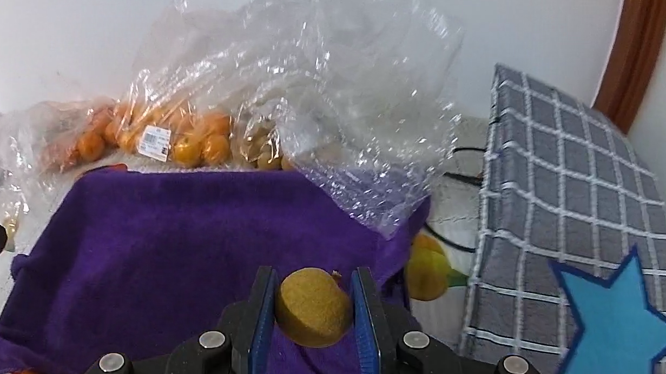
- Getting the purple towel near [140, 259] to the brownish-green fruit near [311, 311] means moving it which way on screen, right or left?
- Right.
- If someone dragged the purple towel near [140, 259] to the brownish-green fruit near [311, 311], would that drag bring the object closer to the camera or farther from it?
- Closer.
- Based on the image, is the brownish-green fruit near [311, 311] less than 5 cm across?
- Yes.
